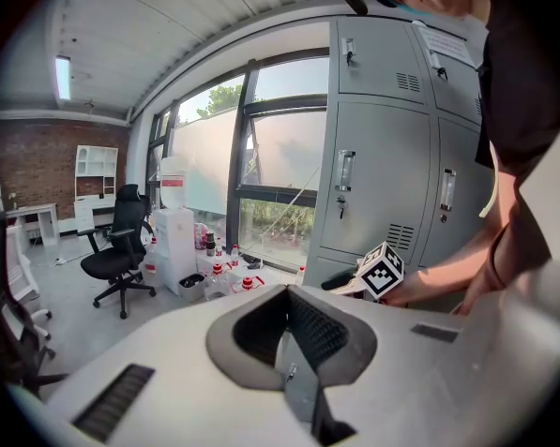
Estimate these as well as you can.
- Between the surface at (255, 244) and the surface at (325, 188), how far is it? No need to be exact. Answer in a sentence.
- It's about 4ft.
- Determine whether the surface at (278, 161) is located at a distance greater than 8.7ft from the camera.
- No
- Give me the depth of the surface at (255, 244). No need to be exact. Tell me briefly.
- Close to 5ft.
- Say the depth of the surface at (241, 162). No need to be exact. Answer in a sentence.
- The camera is 4ft from the surface at (241, 162).
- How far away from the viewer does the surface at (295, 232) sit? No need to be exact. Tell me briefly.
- Roughly 4ft from the viewpoint.
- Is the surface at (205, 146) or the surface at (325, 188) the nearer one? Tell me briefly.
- Should be the surface at (325, 188).
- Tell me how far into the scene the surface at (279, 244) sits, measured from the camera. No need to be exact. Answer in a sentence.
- The depth is 4ft.
